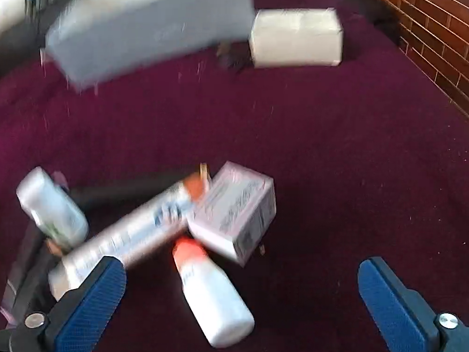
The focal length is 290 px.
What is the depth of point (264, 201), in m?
0.17
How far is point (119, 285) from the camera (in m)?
0.10
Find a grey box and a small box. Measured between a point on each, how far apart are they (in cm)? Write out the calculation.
Grey box: at (188, 1), depth ≈ 29.3 cm
Small box: at (232, 217), depth ≈ 15.8 cm
Offset across the image ≈ 24.1 cm
Depth offset = 29.3 - 15.8 = 13.5 cm
Total distance = √(offset across the image² + depth offset²) = √(24.1² + 13.5²) = 27.6 cm
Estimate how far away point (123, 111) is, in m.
0.30
